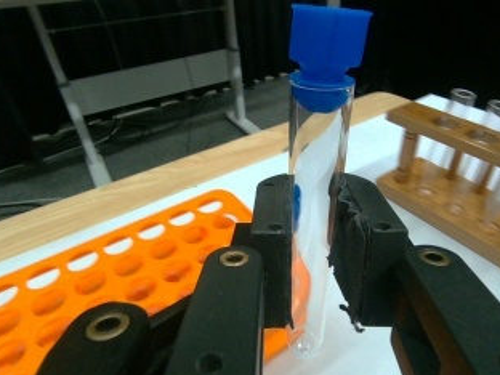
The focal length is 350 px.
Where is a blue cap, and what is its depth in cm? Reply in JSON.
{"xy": [329, 28], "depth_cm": 6.0}
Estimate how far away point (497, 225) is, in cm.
28.1
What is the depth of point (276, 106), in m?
2.069
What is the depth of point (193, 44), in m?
1.939
